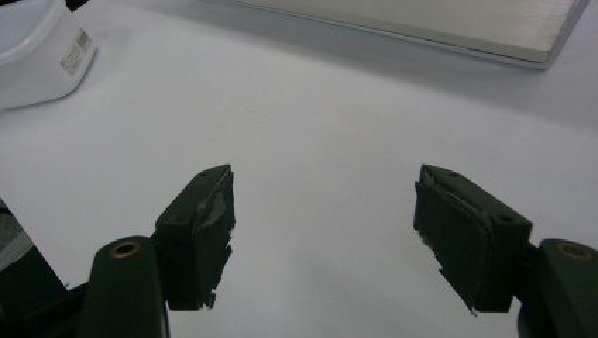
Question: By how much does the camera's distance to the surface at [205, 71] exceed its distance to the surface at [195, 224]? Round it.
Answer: 24cm

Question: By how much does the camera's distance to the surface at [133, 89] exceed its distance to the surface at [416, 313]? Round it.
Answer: 16cm

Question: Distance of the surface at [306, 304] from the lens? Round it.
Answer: 17cm

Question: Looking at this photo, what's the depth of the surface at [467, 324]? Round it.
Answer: 15cm

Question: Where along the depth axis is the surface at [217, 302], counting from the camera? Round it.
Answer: 18cm

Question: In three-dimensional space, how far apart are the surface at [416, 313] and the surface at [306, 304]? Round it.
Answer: 6cm

